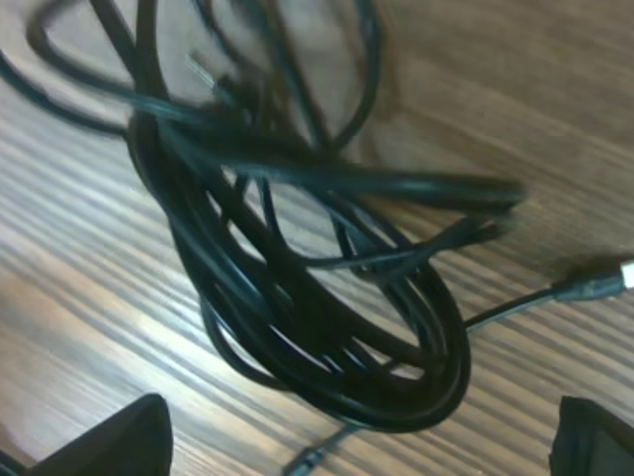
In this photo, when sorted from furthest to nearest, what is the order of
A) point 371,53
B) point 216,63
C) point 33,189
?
1. point 33,189
2. point 216,63
3. point 371,53

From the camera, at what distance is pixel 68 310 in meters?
0.27

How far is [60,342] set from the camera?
0.28 metres

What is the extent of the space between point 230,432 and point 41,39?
18.1cm

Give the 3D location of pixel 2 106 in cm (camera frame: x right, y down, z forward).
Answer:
(-13.5, -5.7, 25.0)

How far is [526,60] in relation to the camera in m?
0.16

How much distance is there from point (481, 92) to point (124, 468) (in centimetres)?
13.8

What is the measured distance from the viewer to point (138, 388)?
0.864ft

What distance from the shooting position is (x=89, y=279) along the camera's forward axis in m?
0.26

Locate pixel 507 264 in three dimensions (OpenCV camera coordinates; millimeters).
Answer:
(63, 9, 176)

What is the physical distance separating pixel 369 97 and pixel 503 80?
0.04 meters

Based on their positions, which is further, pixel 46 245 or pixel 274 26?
pixel 46 245

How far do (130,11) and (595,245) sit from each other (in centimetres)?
18.4

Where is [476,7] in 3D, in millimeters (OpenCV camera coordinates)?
(48, -69, 159)

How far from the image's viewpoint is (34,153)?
0.25 metres

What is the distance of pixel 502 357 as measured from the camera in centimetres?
18.6

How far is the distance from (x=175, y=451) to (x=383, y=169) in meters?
0.17

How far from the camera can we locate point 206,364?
24.2cm

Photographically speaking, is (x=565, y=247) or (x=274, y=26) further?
(x=274, y=26)

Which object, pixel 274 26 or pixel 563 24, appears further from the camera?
pixel 274 26

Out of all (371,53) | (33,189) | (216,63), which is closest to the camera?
(371,53)

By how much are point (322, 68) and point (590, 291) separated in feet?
0.37

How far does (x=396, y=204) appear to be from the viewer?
18.5cm
